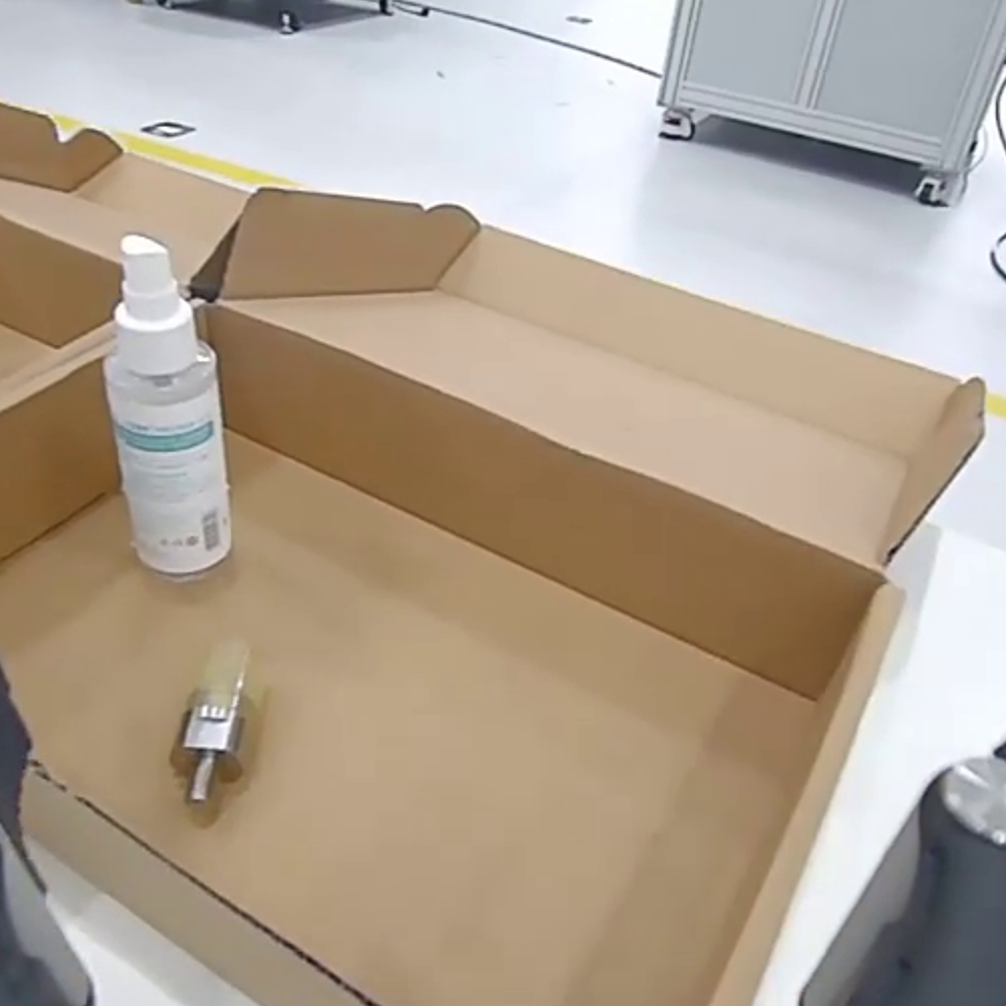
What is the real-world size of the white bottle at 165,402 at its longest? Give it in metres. 0.138 metres
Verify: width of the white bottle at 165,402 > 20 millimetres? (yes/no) yes
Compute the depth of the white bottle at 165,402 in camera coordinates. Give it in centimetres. 36.4 centimetres
